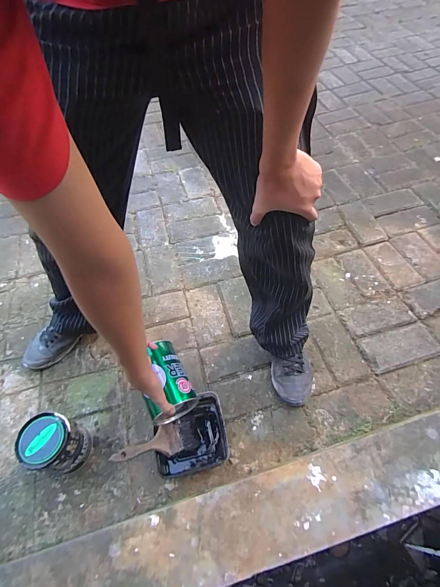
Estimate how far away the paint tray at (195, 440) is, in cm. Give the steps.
Edges: (198, 394), (212, 467)
True size across the line of sight ≈ 17.5 cm
Apparent size = sqrt((212 - 198)^2 + (467 - 394)^2) = 74 px
Focal length ≈ 320 px
Distance from the camera = focal length * true size / apparent size = 320 * 17.5 / 74 = 75.7 cm
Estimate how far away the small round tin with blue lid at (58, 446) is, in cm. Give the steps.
Edges: (14, 443), (92, 443)
True size across the line of sight ≈ 17.2 cm
Apparent size = 92 - 14 = 78 px
Distance from the camera = focal length * true size / apparent size = 320 * 17.2 / 78 = 70.6 cm
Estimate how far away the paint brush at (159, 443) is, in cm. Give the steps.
Edges: (109, 459), (182, 443)
True size across the line of sight ≈ 16.1 cm
Apparent size = sqrt((182 - 109)^2 + (459 - 443)^2) = 75 px
Distance from the camera = focal length * true size / apparent size = 320 * 16.1 / 75 = 68.7 cm
